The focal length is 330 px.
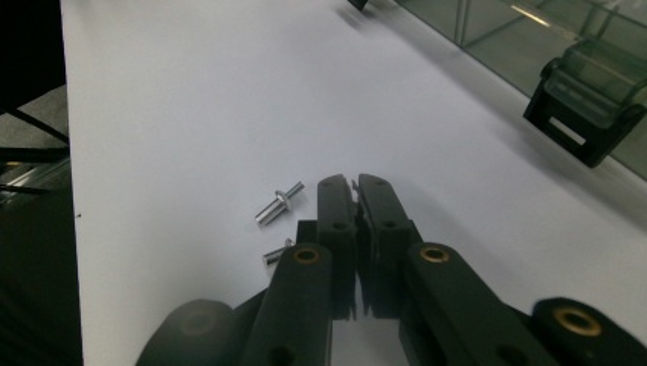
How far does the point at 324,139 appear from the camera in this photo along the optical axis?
0.135 metres

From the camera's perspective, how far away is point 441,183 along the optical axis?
114 millimetres

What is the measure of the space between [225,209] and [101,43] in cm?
17.7

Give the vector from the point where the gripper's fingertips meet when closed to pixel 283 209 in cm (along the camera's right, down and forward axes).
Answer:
(-2.3, 0.3, 0.8)

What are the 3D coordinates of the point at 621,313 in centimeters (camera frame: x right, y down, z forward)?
(7.7, 3.4, 8.5)

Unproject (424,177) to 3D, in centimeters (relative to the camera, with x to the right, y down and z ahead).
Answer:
(3.6, -0.2, 11.6)

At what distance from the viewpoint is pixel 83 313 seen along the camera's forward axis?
0.391 ft

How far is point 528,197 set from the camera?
0.105 metres

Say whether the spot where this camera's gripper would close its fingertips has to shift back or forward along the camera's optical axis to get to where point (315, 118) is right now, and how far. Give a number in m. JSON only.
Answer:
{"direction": "forward", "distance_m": 0.030}

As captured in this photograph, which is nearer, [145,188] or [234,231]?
[234,231]

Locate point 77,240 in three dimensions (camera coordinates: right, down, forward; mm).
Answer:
(-101, 24, 135)

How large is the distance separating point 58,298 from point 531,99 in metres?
0.325

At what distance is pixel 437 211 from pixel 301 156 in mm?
56

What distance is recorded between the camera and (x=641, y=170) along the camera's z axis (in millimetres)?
96

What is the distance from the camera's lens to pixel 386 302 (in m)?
0.075

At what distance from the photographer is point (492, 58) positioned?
12.7cm

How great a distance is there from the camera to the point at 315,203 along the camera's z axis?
0.396ft

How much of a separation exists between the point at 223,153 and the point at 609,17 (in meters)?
0.133

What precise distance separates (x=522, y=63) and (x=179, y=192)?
13.9cm

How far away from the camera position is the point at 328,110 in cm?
14.3

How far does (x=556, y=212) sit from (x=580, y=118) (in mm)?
29

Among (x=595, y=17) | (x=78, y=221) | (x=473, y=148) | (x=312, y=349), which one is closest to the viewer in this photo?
(x=312, y=349)

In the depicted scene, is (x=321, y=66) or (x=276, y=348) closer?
(x=276, y=348)

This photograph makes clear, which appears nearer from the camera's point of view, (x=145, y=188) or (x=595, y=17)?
(x=595, y=17)

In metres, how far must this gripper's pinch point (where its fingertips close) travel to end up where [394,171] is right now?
0.022

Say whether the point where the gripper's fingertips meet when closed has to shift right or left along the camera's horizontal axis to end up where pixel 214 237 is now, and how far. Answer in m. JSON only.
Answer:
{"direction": "left", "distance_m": 0.049}

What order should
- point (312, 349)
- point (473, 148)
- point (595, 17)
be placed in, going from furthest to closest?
1. point (473, 148)
2. point (595, 17)
3. point (312, 349)
